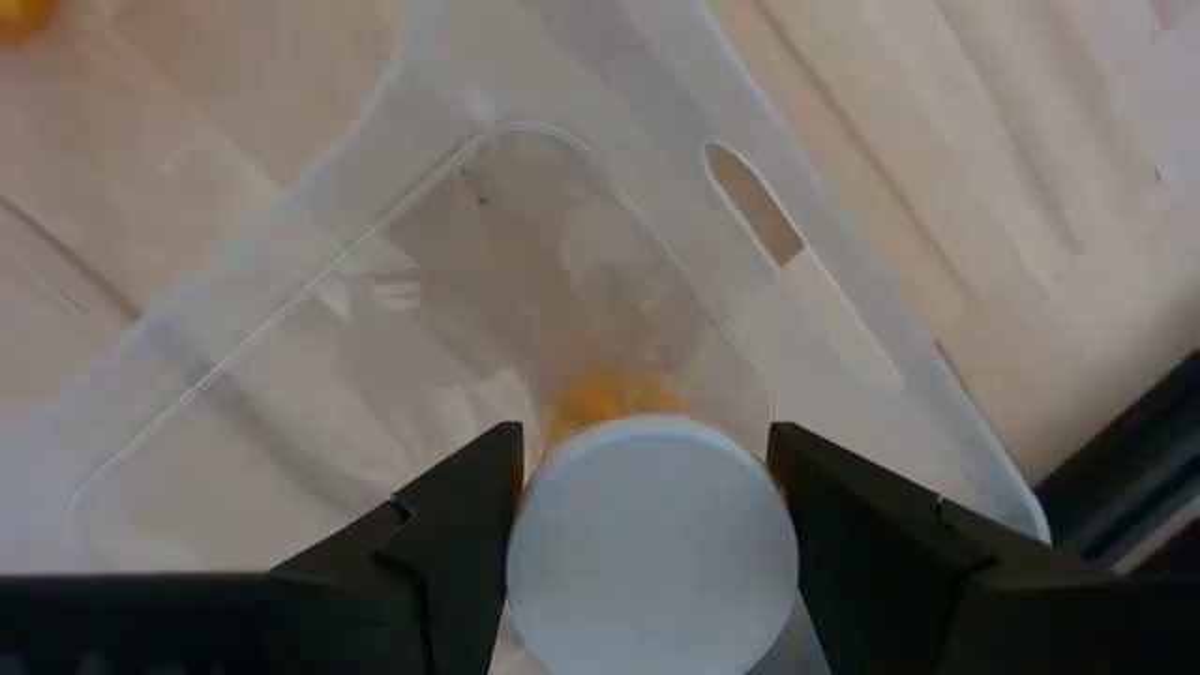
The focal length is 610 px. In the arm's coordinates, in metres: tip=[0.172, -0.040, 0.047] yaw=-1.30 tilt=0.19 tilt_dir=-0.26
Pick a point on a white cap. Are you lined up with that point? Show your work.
White cap: pixel (657, 559)
Going straight down, the gripper lands at: (654, 443)
Offset right in the image ≈ -0.003 m
Offset up in the image ≈ -0.008 m
Image right, in the arm's axes = (cos(yaw), sin(yaw)) = (cos(-1.30), sin(-1.30)) = (0.267, -0.964)
Image up, in the arm's axes = (-sin(yaw), cos(yaw)) = (0.964, 0.267)
Move = offset right × image right + offset up × image up = -0.003 × (0.267, -0.964) + (-0.008) × (0.964, 0.267) = (-0.009, 0.001) m
Target = tip + move = (0.172, -0.040) + (-0.009, 0.001) = (0.163, -0.039) m
Distance to move = √((-0.009)² + 0.001²) = 0.009 m
Lined up (within 0.02 m)? 0.009 < 0.02, so yes
